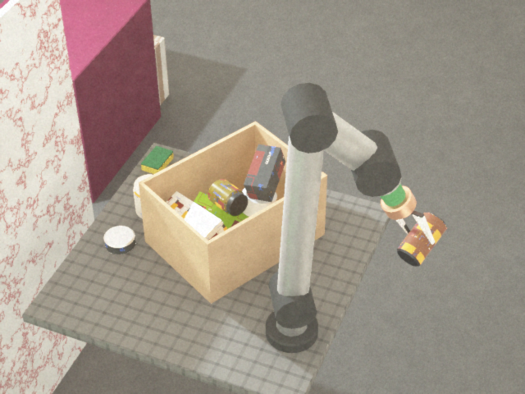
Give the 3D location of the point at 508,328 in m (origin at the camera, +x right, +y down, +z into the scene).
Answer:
(0.903, 0.484, 3.865)

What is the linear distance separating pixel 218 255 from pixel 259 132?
17.76 inches

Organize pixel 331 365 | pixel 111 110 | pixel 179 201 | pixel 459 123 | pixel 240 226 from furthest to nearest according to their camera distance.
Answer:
pixel 459 123 > pixel 111 110 > pixel 331 365 > pixel 179 201 > pixel 240 226

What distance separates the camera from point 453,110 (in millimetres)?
4821

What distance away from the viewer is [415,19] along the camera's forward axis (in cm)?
537.8

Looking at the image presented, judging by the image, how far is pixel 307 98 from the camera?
2.17 m

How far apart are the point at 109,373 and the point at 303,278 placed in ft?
4.78

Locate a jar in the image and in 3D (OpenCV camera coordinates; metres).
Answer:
(228, 197), at (-0.089, 0.001, 2.763)

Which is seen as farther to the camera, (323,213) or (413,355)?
(413,355)

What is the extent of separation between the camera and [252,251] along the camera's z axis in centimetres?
274.8

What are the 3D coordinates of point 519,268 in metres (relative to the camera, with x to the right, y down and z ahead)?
(1.000, 0.276, 4.089)

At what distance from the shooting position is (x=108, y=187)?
14.602 ft

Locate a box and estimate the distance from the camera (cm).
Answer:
[264,172], 276.9 cm

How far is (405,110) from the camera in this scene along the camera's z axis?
482.4 cm

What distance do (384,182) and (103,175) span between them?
2.29 m

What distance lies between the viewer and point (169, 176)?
2829mm

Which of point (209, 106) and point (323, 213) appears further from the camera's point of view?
point (209, 106)

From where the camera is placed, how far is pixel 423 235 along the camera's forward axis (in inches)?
97.71

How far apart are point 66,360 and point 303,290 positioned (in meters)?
1.47
